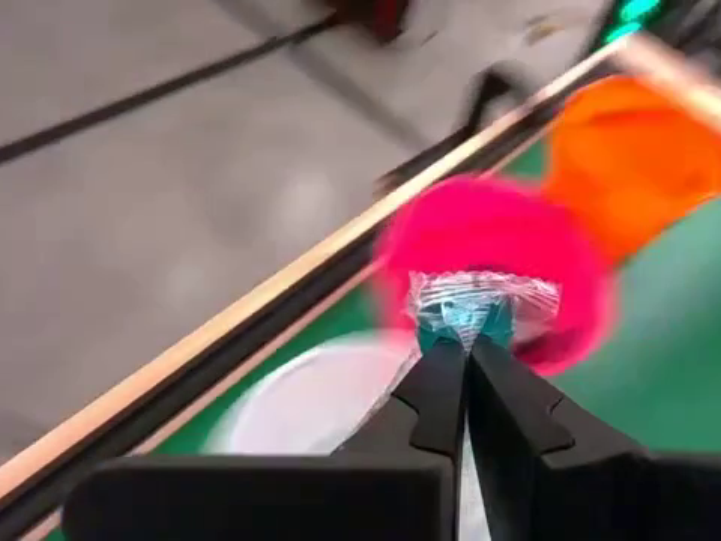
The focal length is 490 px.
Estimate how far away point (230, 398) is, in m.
0.338
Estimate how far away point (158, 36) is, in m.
1.797
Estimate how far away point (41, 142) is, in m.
1.446
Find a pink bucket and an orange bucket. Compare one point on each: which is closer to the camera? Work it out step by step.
Pink bucket: pixel (478, 224), depth ≈ 36.2 cm
Orange bucket: pixel (642, 163), depth ≈ 48.3 cm
Comparison: 36.2 < 48.3
Closer to the camera: pink bucket
